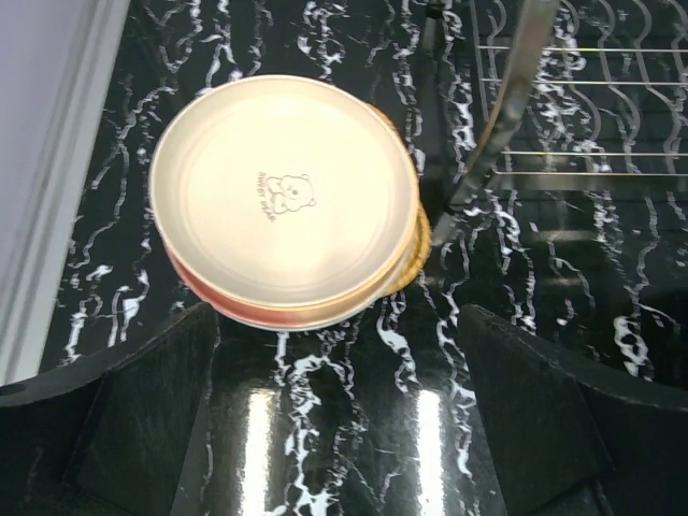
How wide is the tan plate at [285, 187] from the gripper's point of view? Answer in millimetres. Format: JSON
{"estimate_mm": 198}

